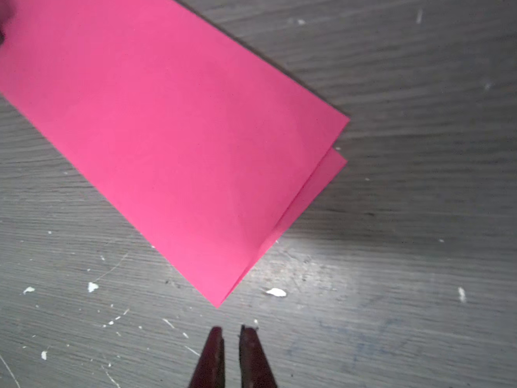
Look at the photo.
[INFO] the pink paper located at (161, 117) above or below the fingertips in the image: above
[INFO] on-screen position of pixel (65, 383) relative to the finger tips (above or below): below
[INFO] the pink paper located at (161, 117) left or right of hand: left
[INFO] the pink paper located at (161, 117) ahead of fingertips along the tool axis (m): 0.077
